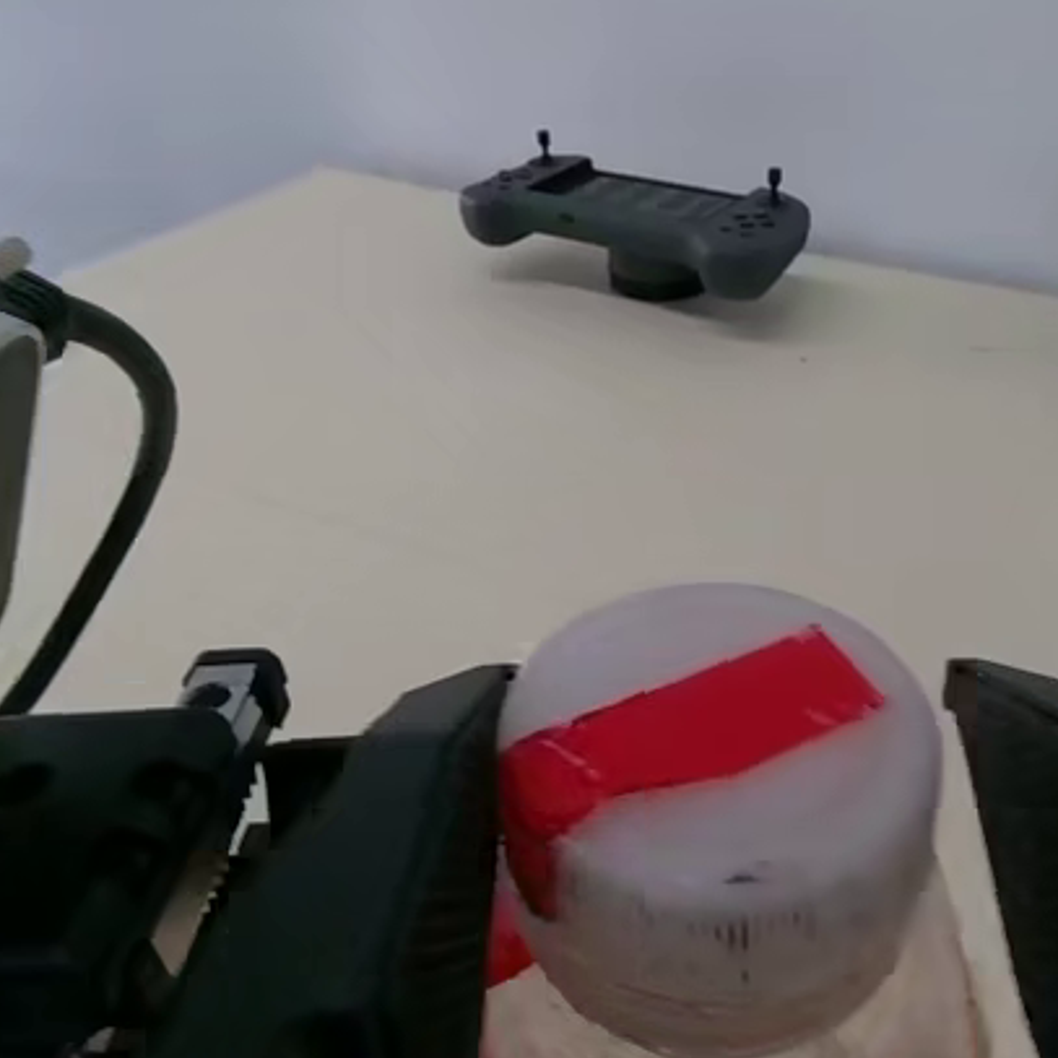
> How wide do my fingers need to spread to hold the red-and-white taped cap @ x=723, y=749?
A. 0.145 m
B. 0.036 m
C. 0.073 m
B
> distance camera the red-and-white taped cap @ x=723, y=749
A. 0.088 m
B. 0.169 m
A
